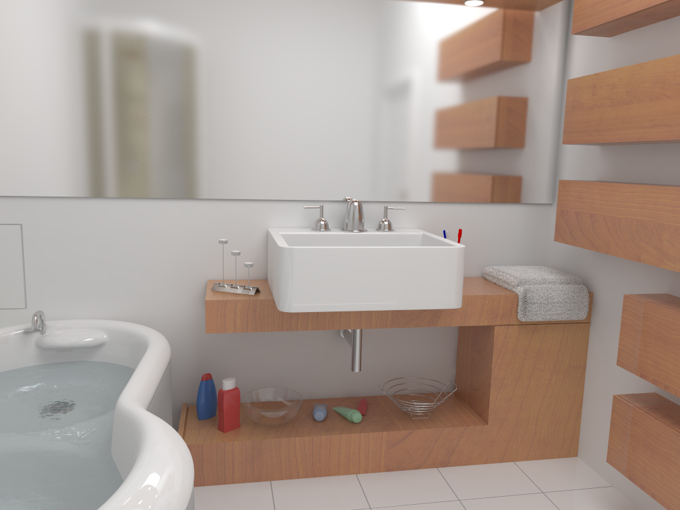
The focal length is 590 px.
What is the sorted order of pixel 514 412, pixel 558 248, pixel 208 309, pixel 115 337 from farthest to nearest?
pixel 558 248 > pixel 514 412 > pixel 115 337 > pixel 208 309

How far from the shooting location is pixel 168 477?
105 cm

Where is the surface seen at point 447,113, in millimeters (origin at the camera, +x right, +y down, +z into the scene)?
(458, -602, 2499)

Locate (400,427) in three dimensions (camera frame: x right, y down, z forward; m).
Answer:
(0.24, 0.68, 2.34)

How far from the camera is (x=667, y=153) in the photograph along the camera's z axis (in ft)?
6.49

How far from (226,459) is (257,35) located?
1.63 metres

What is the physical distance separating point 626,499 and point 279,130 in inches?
75.9

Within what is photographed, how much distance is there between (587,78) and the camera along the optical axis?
7.02 ft

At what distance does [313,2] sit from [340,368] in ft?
5.00

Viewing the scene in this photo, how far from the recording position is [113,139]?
2.26 m

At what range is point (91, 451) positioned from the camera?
1.55 m

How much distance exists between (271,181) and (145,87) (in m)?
0.59

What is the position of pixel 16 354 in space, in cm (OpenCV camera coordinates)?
(-118, 36, 215)

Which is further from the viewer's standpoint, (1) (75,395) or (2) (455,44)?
(2) (455,44)

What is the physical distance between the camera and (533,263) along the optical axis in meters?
2.70

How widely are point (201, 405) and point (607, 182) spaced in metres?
1.75

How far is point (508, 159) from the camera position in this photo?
2.59 meters

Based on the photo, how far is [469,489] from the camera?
7.27 feet

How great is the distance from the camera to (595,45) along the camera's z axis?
92.7 inches

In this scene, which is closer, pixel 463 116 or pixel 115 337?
pixel 115 337

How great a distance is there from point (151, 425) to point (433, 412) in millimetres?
1495

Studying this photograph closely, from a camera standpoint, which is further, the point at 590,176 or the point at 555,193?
the point at 555,193

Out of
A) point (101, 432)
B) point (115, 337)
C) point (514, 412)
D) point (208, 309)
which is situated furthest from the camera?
point (514, 412)
